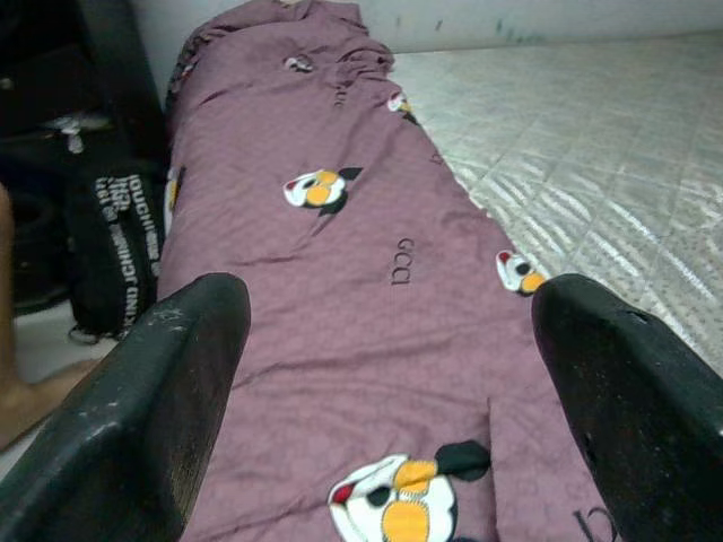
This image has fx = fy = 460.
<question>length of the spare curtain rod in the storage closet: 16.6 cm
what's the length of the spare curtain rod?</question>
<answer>16.6 cm</answer>
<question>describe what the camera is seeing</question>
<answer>Two dark gripper fingers frame a long purple cloth with cartoon faces on it, with a pale patterned surface to the right, a black bag with white lettering and part of a person's bare skin on the left, and a light wall behind.</answer>
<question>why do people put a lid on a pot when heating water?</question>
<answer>It traps heat and steam, so the water boils faster.</answer>
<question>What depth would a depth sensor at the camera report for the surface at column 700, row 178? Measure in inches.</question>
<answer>30.5 inches</answer>
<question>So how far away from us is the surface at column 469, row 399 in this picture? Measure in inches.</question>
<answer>16.9 inches</answer>
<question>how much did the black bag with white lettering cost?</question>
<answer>I can't tell its price from a photo.</answer>
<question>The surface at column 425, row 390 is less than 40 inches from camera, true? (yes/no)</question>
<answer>yes</answer>
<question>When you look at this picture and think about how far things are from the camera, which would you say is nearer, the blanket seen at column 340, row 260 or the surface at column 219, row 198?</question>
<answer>the blanket seen at column 340, row 260</answer>
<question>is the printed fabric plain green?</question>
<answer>No, it's a dusty purple with cartoon prints.</answer>
